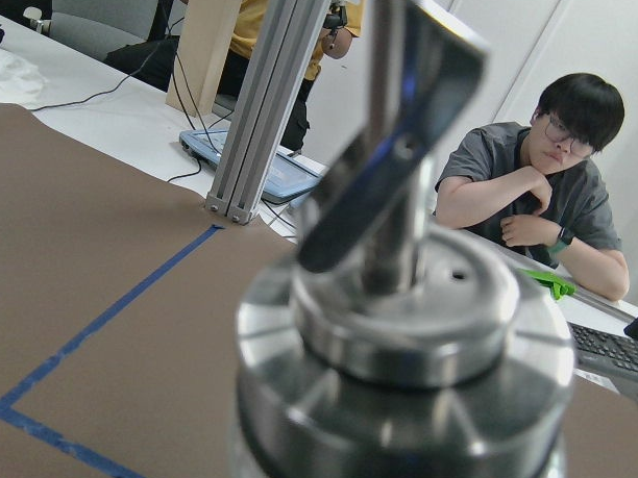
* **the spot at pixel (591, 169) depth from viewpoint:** 126.9 centimetres
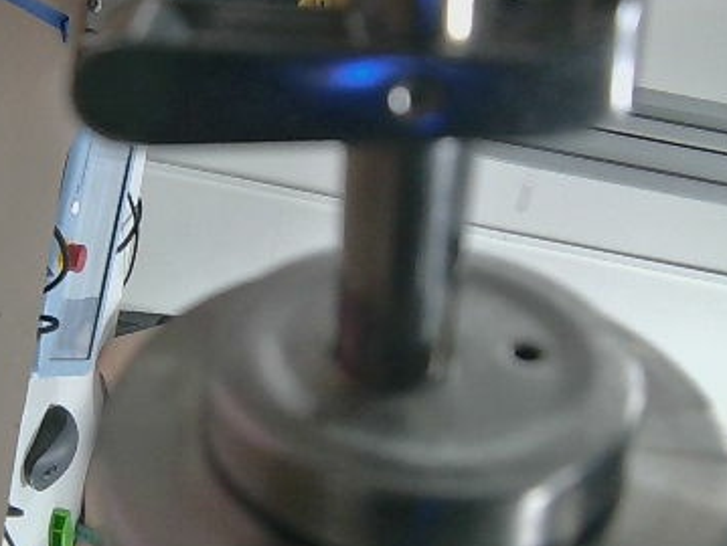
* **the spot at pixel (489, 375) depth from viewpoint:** 13.2 centimetres
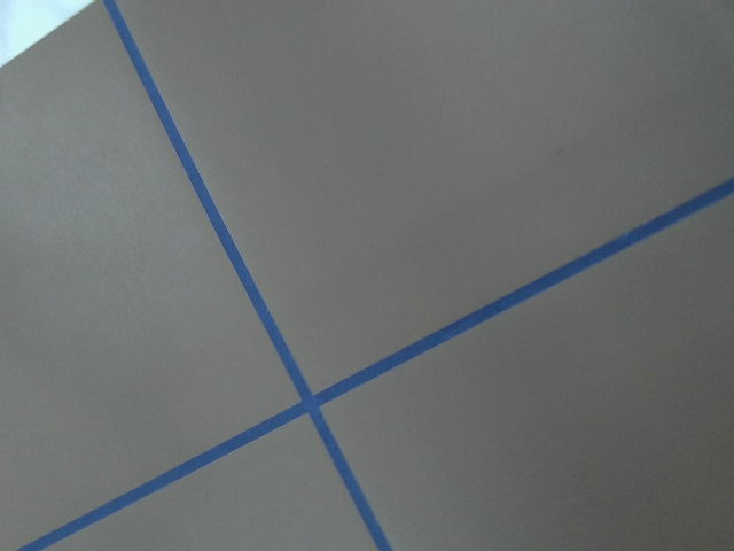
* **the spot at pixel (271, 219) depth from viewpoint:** 42.9 centimetres
